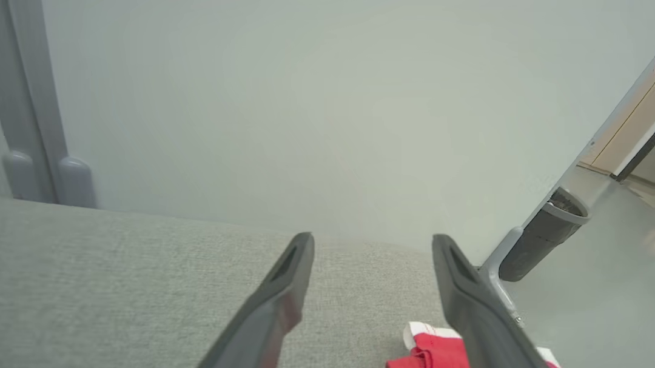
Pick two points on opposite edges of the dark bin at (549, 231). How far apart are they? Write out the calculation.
True size ≈ 34.8 cm
Endpoints: (508, 281), (577, 198)
Size in the image = √((577 − 508)² + (281 − 198)²) = 108 px
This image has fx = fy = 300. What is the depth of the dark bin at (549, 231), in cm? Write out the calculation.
Depth = focal length × true size / size in the image = 300 × 34.8 / 108 = 96.7 cm
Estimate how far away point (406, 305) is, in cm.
27.1
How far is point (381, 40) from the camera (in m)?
0.44
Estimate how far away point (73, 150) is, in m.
0.44
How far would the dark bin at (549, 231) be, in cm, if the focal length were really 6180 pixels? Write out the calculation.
Depth = focal length × true size / size in the image = 6180 × 34.8 / 108 = 1991.3 cm
